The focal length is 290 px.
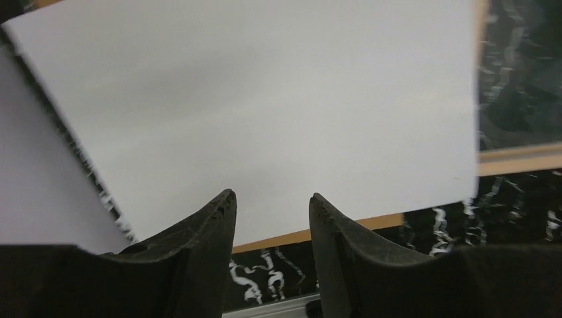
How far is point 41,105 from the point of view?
0.292m

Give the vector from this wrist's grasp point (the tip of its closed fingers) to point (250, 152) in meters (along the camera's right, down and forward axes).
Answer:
(-0.025, -0.027, 0.161)

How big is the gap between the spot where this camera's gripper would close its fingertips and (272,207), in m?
0.193

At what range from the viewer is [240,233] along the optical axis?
0.355 meters

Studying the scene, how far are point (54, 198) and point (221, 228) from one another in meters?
0.264

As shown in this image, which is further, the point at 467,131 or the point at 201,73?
the point at 467,131

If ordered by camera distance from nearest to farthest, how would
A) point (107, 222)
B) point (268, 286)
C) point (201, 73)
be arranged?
1. point (201, 73)
2. point (107, 222)
3. point (268, 286)

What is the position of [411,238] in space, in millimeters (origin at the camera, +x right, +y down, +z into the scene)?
(170, 96, 357)

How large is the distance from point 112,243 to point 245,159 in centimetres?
19.3

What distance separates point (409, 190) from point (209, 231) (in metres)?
0.294

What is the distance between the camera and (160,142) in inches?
12.11

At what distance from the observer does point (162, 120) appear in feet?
0.976

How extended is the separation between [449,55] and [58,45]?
1.203 feet

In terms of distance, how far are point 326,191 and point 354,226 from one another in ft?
0.773

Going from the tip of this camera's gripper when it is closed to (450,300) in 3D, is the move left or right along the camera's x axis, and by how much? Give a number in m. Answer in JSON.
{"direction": "right", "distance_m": 0.024}

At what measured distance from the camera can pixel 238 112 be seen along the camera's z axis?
293mm

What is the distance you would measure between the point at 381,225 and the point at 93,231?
33.3 cm

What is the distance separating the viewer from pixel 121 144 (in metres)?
0.309

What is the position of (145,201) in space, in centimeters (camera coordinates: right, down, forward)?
(-15.4, 4.6, 33.8)

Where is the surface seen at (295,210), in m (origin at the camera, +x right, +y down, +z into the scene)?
(0.024, 0.057, 0.340)

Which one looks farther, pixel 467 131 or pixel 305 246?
pixel 305 246

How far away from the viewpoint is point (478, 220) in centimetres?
34.5

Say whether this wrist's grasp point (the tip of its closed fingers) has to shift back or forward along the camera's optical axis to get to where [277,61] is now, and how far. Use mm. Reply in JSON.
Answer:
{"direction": "forward", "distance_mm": 122}

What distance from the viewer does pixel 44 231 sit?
0.868ft

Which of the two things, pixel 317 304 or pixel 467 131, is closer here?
pixel 467 131

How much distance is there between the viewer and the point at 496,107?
0.946 feet

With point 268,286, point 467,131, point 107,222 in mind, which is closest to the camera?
point 467,131
